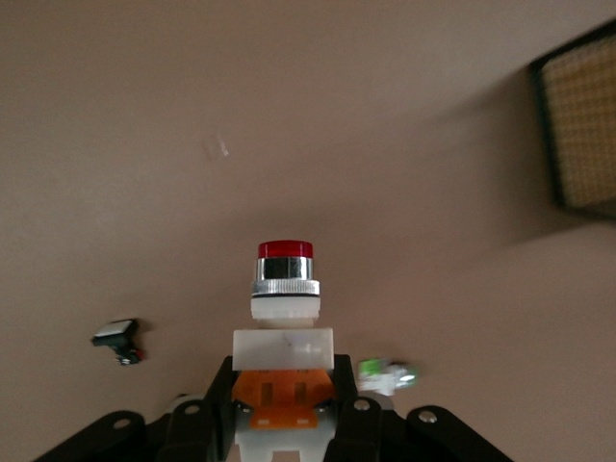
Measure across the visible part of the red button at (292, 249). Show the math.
Real span ≈ 2.3 cm
Edges: (259, 249), (312, 249)
Apparent span = 312 − 259 = 53 px
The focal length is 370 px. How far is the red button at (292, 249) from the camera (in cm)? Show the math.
Depth = focal length × real span ÷ apparent span = 370 × 2.3 ÷ 53 = 16.1 cm
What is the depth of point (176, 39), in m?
0.414
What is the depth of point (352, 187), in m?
0.429
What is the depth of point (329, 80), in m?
0.405
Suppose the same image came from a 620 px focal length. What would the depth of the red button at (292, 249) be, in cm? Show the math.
Depth = focal length × real span ÷ apparent span = 620 × 2.3 ÷ 53 = 26.9 cm
